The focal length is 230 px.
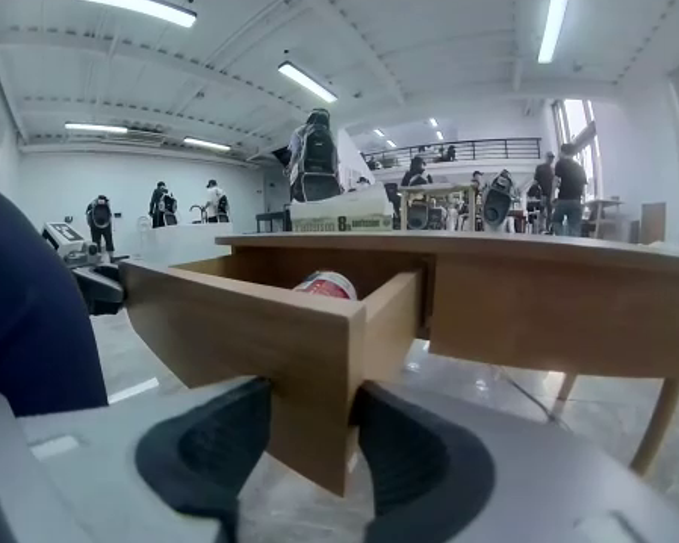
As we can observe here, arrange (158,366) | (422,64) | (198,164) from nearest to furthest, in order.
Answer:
(158,366)
(422,64)
(198,164)

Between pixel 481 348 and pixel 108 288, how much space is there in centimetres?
47.8

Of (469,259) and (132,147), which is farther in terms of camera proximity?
(132,147)

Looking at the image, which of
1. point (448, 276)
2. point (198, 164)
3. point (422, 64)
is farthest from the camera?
point (198, 164)

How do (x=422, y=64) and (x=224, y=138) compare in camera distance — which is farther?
(x=224, y=138)

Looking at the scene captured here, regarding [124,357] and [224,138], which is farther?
[224,138]

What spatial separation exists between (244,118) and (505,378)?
5.655 m

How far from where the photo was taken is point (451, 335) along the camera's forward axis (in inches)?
8.88

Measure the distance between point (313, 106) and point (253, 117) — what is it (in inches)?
52.74

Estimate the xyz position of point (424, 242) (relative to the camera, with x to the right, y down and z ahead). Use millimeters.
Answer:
(79, -26, 206)

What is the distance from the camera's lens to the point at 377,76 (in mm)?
2779

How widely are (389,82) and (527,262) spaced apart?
4.142 meters

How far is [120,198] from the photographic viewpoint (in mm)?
3625

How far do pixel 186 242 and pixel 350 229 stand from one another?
2.283 m

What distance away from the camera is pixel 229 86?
270.9 cm

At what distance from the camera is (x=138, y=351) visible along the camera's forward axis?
0.738 metres

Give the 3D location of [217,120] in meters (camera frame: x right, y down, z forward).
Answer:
(-2.582, -3.284, 3.925)

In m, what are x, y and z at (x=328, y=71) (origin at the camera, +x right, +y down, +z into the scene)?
(-0.094, -3.109, 2.854)

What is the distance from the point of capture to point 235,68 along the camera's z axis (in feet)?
8.104

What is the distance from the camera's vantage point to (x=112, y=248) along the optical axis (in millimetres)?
3007

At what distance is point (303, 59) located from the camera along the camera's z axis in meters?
2.506

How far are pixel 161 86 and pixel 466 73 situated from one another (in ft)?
16.129

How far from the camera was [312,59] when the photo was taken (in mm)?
2523
